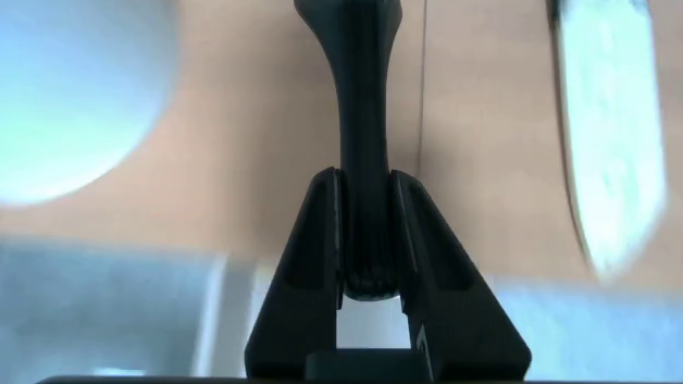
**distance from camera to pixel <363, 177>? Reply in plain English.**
Its depth is about 12.6 centimeters.

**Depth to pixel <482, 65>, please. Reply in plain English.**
Looks like 24.6 centimeters.

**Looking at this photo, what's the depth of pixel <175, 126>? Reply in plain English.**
The depth is 24.2 centimeters.

